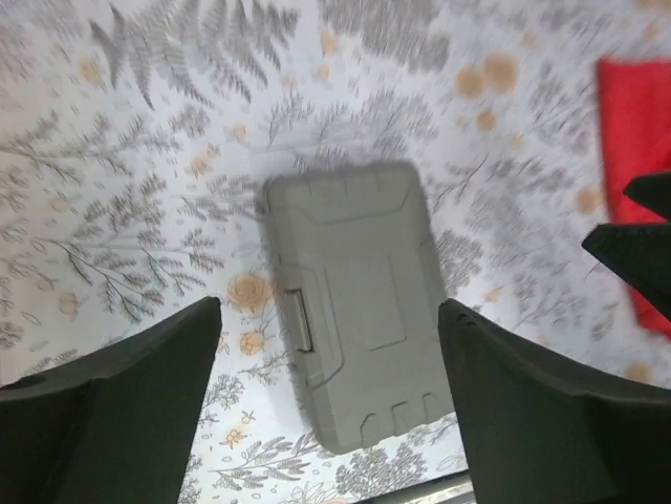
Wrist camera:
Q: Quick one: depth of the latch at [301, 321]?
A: In this image, the depth of the latch at [301, 321] is roughly 27.5 centimeters.
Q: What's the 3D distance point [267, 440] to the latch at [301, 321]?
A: Taking depth into account, point [267, 440] and the latch at [301, 321] are 10.5 centimeters apart.
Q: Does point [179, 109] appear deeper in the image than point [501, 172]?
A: No.
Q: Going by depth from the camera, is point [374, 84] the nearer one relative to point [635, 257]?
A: No.
